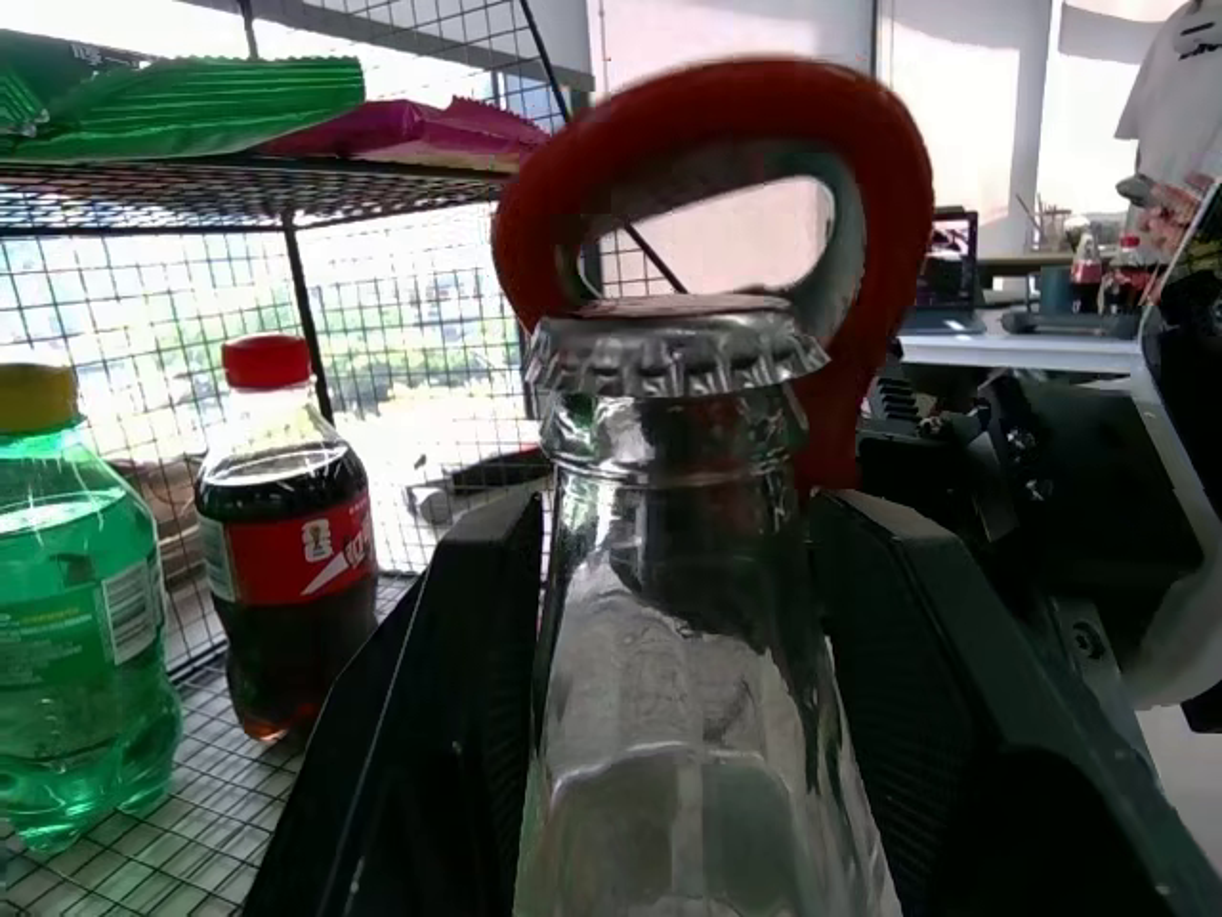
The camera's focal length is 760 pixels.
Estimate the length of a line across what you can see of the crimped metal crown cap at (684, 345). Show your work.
Actual size ≈ 3.2 cm
Edges: (531, 345), (818, 345)
Apparent size = 818 − 531 = 287 px
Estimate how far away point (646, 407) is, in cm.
7.9
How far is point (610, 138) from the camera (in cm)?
7.2
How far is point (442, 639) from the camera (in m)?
0.069
